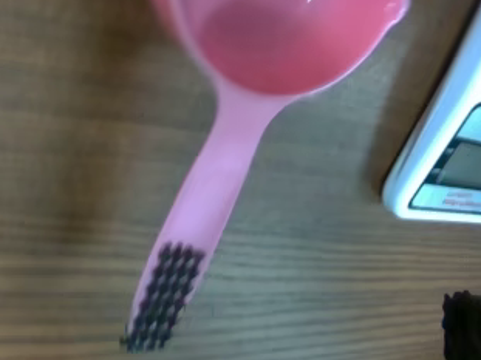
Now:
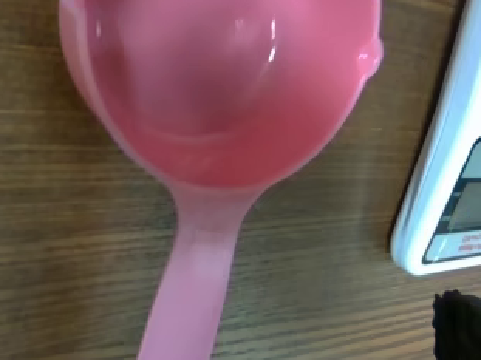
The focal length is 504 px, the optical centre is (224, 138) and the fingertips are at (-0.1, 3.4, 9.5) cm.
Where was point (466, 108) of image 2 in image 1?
[472, 75]
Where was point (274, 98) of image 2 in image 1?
[309, 29]
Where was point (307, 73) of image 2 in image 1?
[340, 13]
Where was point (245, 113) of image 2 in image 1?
[282, 36]
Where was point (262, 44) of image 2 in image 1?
out of view
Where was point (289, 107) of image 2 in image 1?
[321, 39]
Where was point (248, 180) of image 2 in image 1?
[277, 90]
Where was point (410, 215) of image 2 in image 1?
[405, 162]
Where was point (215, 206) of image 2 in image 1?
[248, 104]
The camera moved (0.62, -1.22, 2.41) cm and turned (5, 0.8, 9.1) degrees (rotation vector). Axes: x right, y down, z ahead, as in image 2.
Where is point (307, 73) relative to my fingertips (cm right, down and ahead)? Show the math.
In image 1: (340, 13)
Lens distortion: small
Corrected for the turn = (340, 13) rotated by (-5, -0.8, -9.1) degrees = (313, 43)
Disparity in y = 43 - 73 = -30 px
Pixels from centre = 43 - 138 = -95 px
Depth = (focal length * move down - pixels from centre * move ahead) / disparity = (504 * (-1.22) - (-95) * 2.41) / (-30) = (-614.88 - (-228.95)) / (-30) = -385.93 / (-30) = 12.9 cm
Right of the camera = (x - centre x) * depth / focal length = (307 - 224) * 12.9 / 504 = 2.1 cm
Down from the camera = (y - centre y) * depth / focal length = (73 - 138) * 12.9 / 504 = -1.7 cm
From the fingertips = (right, down, depth) - fingertips = (2.1, -1.7, 12.9) - (-0.1, 3.4, 9.5) = (2.2, -5.1, 3.4) cm
Is that point where the fingertips would close? no
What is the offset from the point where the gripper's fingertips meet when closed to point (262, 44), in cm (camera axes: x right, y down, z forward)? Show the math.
In image 1: out of view, so can't triangulate
Depth by eye ≈ 13.9 cm
Right of the camera = (x - centre x) * depth / focal length = (262 - 224) * 13.9 / 504 = 1.0 cm
Down from the camera = (y - centre y) * depth / focal length = (44 - 138) * 13.9 / 504 = -2.6 cm
From the fingertips = (right, down, depth) - fingertips = (1.0, -2.6, 13.9) - (-0.1, 3.4, 9.5) = (1.1, -6.0, 4.4) cm
Is that point where the fingertips would close? no
